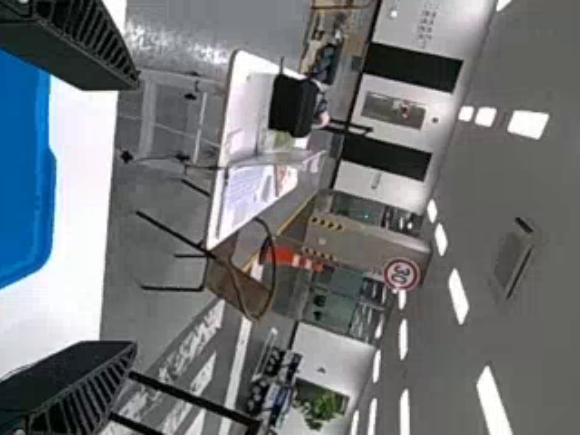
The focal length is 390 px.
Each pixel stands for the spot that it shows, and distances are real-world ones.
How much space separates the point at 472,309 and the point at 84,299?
5.112 metres

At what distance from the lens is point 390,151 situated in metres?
9.993

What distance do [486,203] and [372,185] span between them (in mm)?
4943

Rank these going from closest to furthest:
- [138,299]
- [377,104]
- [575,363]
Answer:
[138,299], [575,363], [377,104]

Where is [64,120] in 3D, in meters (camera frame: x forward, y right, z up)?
(0.465, -0.270, 0.116)

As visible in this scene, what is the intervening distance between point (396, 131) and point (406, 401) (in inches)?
244.06

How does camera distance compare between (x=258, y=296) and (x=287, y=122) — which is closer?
(x=287, y=122)

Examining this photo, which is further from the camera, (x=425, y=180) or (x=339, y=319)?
(x=339, y=319)

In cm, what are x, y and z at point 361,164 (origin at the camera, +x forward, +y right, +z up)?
(1030.3, 187.6, 140.6)

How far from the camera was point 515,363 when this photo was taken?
3451 mm

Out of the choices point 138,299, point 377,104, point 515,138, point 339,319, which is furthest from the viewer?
point 339,319

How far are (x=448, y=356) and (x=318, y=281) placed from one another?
6699mm

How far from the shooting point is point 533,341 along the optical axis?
326.9 cm

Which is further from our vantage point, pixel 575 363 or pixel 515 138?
pixel 515 138

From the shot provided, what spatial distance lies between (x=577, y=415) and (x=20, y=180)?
10.713ft

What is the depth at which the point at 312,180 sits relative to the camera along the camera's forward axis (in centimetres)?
805.2

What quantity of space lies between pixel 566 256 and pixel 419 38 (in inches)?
288.71

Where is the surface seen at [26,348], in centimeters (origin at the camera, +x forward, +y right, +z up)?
(51.6, -35.0, -17.5)

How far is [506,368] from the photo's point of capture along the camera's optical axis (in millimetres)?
3566

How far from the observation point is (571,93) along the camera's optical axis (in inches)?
153.66

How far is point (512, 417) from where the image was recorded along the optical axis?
3.235 meters

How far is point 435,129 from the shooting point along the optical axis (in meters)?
9.509

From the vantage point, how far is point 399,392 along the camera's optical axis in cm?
723.4
